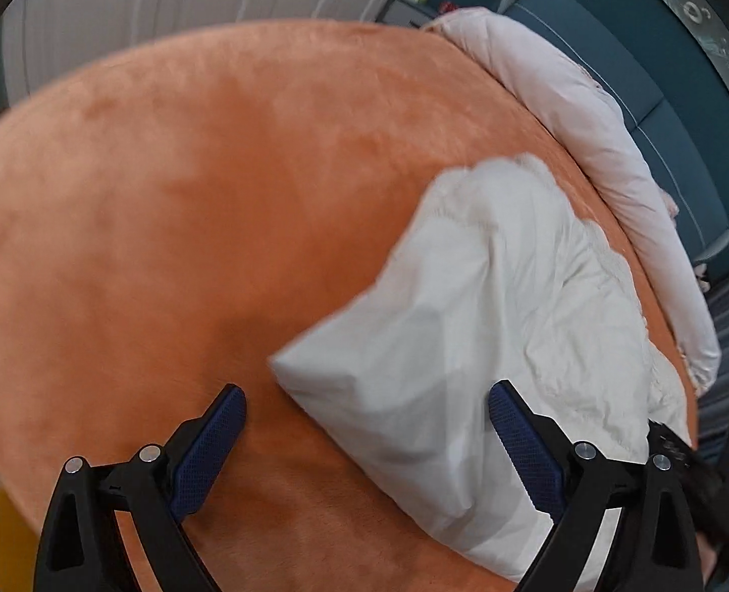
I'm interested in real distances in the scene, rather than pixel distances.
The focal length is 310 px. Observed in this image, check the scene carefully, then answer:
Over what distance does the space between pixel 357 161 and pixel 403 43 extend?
45.0 cm

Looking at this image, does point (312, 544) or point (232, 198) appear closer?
point (312, 544)

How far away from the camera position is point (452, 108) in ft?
1.215

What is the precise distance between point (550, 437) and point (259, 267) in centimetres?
14.3

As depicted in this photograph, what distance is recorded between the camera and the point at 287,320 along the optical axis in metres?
0.148

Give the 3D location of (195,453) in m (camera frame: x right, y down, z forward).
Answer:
(-0.047, 0.043, 0.069)

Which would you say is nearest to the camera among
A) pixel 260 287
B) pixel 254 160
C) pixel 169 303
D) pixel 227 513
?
pixel 227 513

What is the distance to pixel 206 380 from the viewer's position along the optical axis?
11.8 cm

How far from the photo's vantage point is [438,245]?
0.451ft

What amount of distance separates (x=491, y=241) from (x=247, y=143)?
16.2 centimetres

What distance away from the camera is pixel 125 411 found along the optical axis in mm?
94

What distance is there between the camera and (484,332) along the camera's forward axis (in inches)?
4.95

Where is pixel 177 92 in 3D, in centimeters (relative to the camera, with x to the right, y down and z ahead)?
(-14.2, -15.5, 16.8)

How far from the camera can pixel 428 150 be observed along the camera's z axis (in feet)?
0.918

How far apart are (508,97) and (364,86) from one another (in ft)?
1.983

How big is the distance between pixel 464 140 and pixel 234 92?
0.868 ft

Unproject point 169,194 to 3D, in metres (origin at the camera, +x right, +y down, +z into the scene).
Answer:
(-0.106, -0.056, 0.140)

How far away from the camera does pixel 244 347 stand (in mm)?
133

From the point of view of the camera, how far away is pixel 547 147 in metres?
0.573

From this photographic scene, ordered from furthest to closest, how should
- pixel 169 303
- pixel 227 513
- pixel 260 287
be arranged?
pixel 260 287 → pixel 169 303 → pixel 227 513

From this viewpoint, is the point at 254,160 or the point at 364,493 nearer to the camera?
the point at 364,493

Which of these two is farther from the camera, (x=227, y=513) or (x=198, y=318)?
(x=198, y=318)

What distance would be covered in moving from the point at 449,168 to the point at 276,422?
26.9 centimetres
